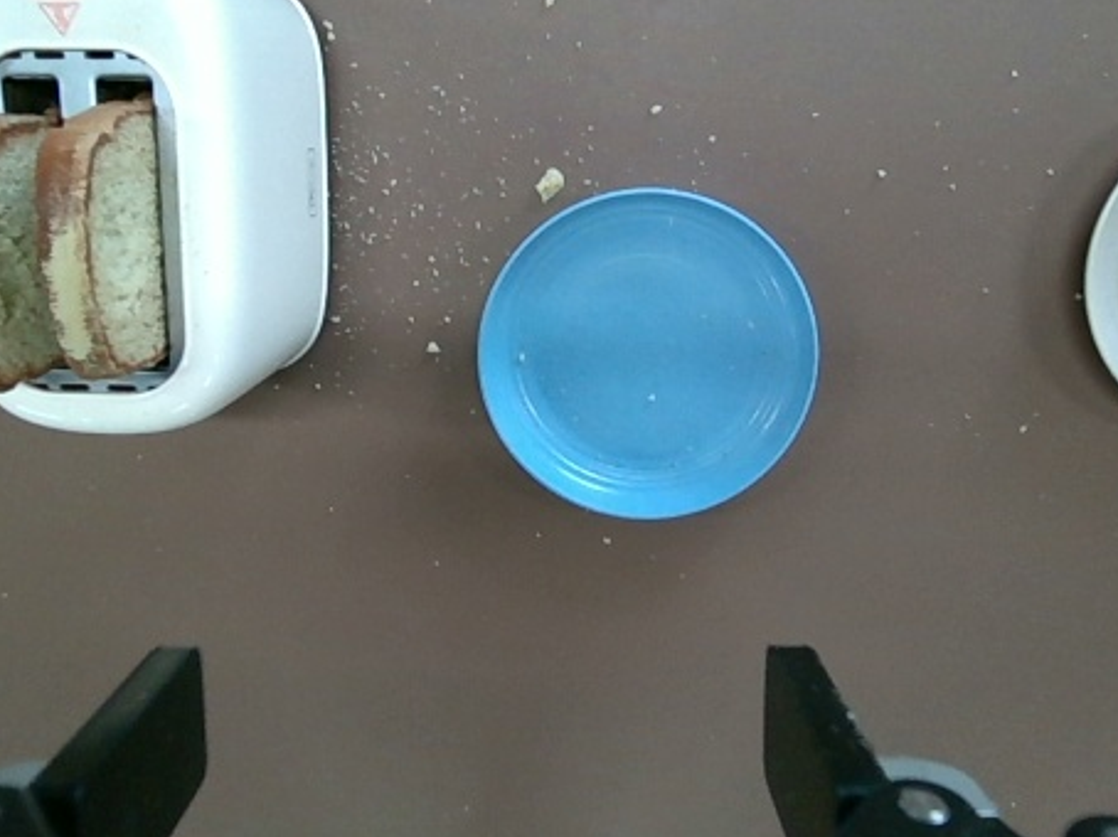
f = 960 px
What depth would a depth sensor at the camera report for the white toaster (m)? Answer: The camera sees the white toaster at a depth of 0.397m.
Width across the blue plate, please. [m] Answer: To fit around the blue plate, the fingers should spread 0.196m.
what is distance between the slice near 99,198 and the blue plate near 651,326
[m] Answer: The real-world distance between the slice near 99,198 and the blue plate near 651,326 is approximately 0.317m.
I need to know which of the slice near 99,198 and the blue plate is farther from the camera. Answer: In terms of distance to the camera, between the slice near 99,198 and the blue plate the larger belongs to the blue plate.
